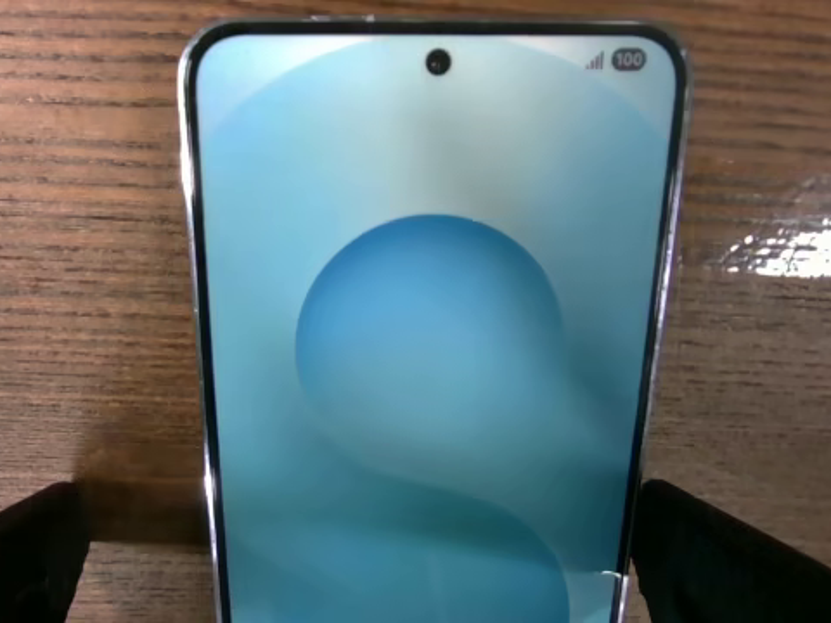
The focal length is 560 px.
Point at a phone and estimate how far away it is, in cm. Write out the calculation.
Position in the image: (433, 161)
Endpoints: (198, 321), (660, 321)
Span in pixels = 660 - 198 = 462 px
True span ≈ 7.4 cm
Depth = focal length * true span / span in pixels = 560 * 7.4 / 462 = 9.0 cm
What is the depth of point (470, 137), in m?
0.082
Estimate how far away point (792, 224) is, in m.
0.093
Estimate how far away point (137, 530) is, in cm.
10.1
